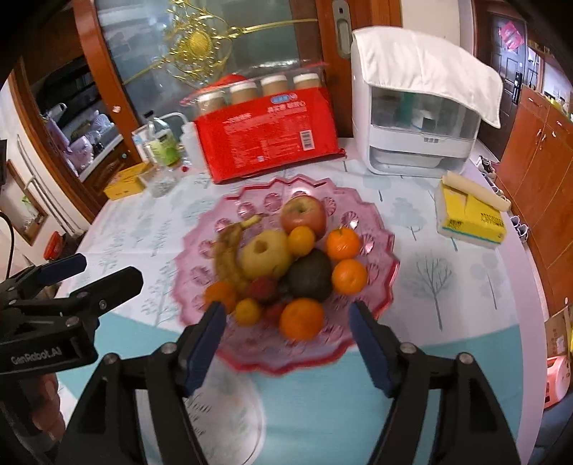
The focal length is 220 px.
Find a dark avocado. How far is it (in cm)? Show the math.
Pixel: (309, 273)
Edges: (286, 275), (331, 274)
Span in the image = √((331 - 286)² + (275 - 274)²) = 45 px
Real span ≈ 5.2 cm
Depth = focal length · real span / span in the image = 220 · 5.2 / 45 = 25.4 cm
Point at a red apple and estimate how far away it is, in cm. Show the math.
Pixel: (303, 210)
Edges: (281, 211), (326, 220)
Span in the image = √((326 - 281)² + (220 - 211)²) = 46 px
Real span ≈ 6.0 cm
Depth = focal length · real span / span in the image = 220 · 6.0 / 46 = 28.7 cm
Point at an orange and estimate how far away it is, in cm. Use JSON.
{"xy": [303, 315], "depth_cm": 20.6}
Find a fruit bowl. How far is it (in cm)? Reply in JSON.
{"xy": [259, 347], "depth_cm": 20.9}
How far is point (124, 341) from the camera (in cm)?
27.2
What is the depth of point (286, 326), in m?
0.210
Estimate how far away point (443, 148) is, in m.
0.301
